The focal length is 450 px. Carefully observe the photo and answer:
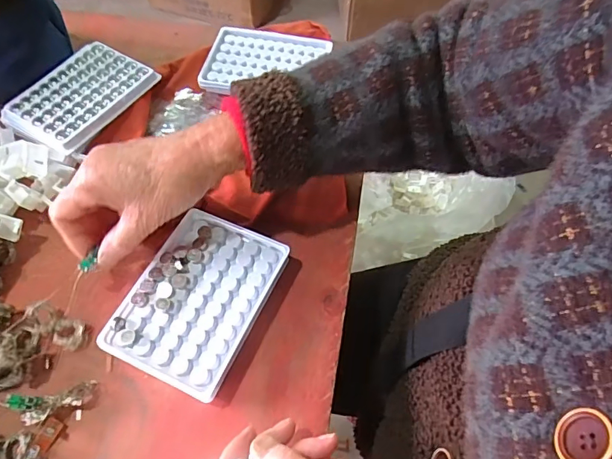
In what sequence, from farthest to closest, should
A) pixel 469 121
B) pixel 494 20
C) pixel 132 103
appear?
pixel 132 103 → pixel 469 121 → pixel 494 20

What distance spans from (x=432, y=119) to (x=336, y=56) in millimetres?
87

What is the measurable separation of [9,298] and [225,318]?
0.19 m

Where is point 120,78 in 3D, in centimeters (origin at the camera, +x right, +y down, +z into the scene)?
(-18.8, -15.3, 45.3)

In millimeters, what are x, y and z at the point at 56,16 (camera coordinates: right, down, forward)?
(-262, -224, 470)

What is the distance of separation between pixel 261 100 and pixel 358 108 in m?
0.07

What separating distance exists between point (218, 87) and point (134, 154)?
7.42 inches

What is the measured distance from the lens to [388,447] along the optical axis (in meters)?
0.38

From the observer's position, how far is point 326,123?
328 millimetres

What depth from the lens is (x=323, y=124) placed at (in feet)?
1.07

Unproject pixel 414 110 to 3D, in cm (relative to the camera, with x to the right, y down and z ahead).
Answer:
(8.0, -8.8, 33.5)

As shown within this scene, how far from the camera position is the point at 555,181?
0.21 meters

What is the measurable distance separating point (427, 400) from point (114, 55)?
441 millimetres

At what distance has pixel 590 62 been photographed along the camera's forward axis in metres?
0.24

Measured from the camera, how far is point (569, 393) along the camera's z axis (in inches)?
7.42

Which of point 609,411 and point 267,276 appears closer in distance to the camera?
point 609,411

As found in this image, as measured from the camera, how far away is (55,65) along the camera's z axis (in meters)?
0.48

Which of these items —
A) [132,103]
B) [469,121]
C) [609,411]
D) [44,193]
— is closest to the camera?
[609,411]

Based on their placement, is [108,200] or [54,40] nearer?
[108,200]

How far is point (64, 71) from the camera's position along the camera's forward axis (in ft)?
1.49

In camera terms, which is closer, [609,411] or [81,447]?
[609,411]

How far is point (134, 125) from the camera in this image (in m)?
0.44

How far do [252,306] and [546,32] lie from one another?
0.851ft
